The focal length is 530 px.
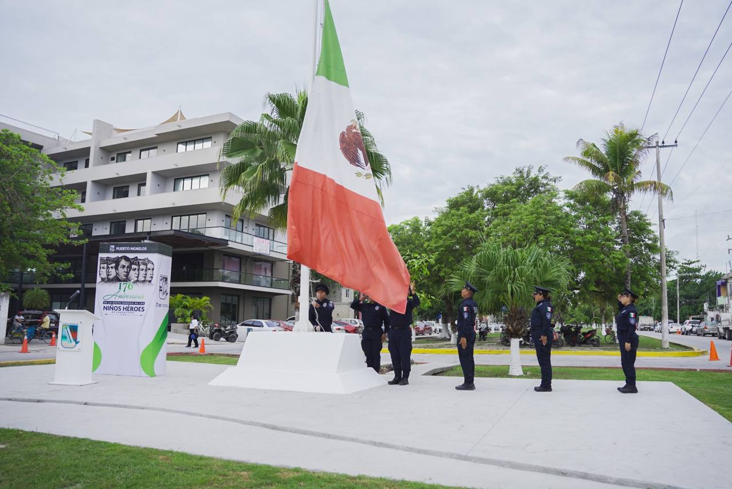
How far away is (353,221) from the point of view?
9.14 metres

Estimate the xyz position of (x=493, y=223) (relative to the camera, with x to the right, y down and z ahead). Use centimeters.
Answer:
(685, -113, 2816)

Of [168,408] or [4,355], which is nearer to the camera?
[168,408]

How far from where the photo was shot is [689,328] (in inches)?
2409

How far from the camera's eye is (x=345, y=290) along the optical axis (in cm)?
6194

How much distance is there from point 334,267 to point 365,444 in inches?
152

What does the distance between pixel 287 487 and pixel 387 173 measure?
1411 cm

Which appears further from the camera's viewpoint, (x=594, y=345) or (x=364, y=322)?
(x=594, y=345)

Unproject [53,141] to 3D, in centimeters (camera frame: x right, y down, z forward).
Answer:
(-2745, -904, 4612)

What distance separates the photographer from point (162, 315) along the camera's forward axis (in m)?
11.3

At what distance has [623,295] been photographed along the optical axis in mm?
9750

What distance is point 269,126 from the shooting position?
16547 millimetres

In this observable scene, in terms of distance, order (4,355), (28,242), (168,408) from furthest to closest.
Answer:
(28,242) → (4,355) → (168,408)

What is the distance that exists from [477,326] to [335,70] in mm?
50895

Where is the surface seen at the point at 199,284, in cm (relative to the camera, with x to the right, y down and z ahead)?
(-1190, 286, 3750)

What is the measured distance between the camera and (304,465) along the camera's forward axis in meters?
4.62

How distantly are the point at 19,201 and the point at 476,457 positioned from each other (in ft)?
63.0

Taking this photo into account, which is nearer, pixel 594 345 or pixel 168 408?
pixel 168 408

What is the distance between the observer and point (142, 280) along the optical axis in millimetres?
11133

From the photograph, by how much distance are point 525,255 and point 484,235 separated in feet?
53.9

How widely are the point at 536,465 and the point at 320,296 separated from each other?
723 centimetres

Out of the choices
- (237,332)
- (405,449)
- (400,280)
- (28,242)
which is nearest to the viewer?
(405,449)

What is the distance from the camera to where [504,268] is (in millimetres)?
12383
